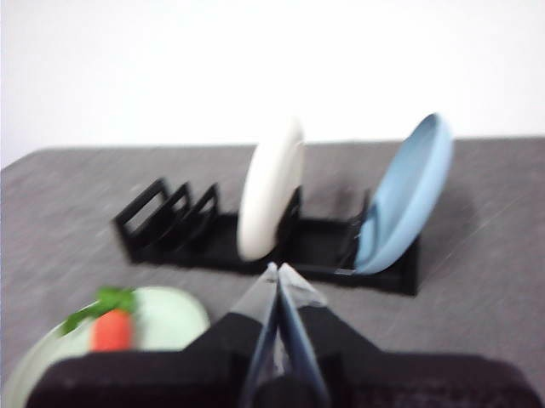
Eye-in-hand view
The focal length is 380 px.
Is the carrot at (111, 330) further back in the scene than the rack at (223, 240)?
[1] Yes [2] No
2
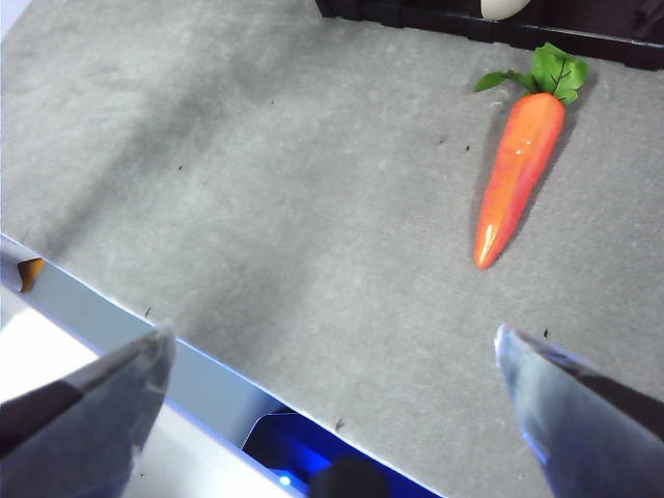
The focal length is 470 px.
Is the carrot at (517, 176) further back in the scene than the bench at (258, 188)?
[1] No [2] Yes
1
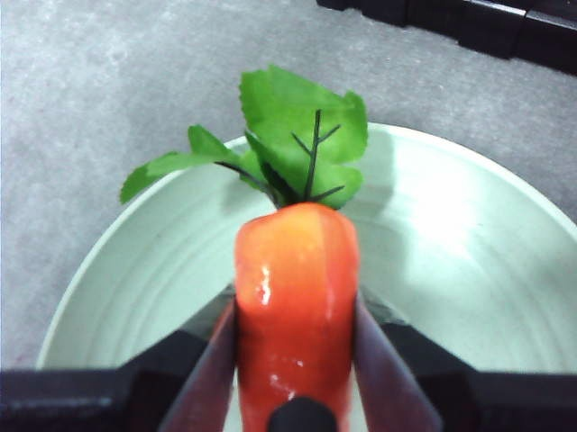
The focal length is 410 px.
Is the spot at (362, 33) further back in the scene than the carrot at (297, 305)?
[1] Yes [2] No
1
